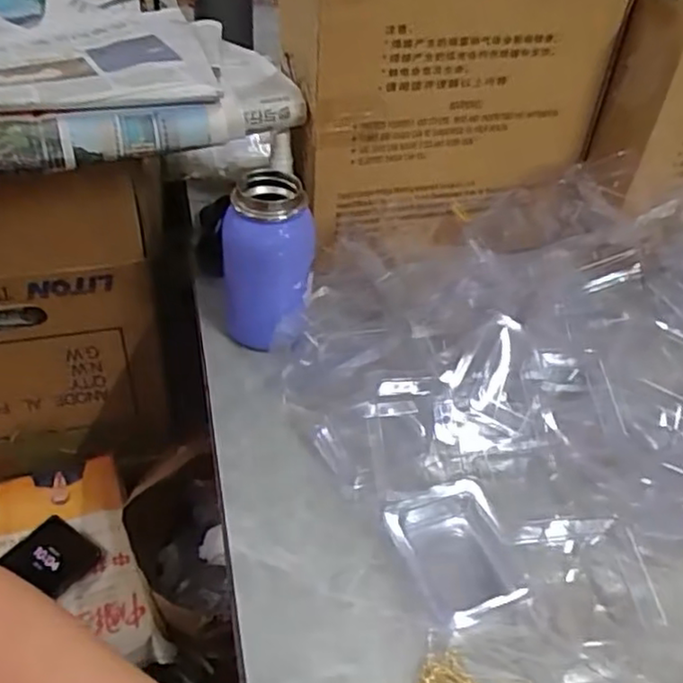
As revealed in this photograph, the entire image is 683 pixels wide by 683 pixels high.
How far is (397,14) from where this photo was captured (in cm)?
53.8

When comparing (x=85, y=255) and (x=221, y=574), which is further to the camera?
(x=221, y=574)

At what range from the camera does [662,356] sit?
1.754 ft

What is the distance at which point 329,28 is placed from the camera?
1.793 ft

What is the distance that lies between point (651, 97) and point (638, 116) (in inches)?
0.89

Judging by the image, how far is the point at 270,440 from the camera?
0.524 metres

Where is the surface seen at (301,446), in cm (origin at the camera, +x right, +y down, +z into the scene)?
(-3.0, 8.0, 51.7)

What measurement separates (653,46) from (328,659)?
0.572 m

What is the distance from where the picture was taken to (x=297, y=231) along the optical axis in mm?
539

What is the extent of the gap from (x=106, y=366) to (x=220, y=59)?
366 mm

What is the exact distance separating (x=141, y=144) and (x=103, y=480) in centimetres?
43.9

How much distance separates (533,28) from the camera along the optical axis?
0.577 metres

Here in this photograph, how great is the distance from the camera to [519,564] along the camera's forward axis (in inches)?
17.88

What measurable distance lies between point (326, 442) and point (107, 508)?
0.387 m

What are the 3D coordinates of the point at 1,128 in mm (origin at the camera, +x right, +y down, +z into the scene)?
(-255, -159, 509)

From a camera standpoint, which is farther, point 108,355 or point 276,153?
point 108,355

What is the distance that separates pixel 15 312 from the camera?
72.2 centimetres

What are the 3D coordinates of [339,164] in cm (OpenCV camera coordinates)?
(-0.2, -16.0, 61.3)

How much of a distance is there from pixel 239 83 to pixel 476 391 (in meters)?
0.352

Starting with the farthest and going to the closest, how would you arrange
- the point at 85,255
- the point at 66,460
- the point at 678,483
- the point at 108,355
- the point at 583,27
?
the point at 66,460, the point at 108,355, the point at 85,255, the point at 583,27, the point at 678,483

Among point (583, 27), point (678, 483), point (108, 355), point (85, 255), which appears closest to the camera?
point (678, 483)

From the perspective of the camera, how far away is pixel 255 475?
0.500 m

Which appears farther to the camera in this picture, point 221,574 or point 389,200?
point 221,574
